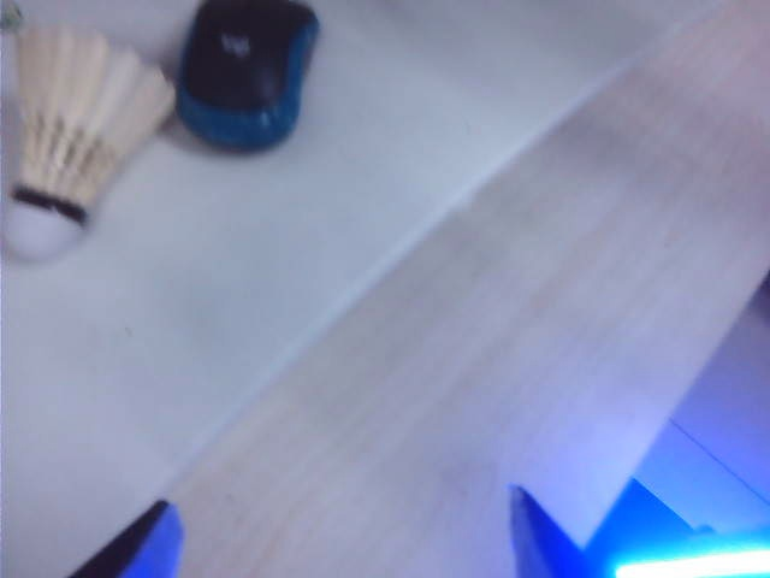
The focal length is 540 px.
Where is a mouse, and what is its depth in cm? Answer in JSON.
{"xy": [247, 53], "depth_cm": 23.3}
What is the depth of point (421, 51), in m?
0.295
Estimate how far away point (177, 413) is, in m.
0.208
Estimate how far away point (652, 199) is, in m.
0.347
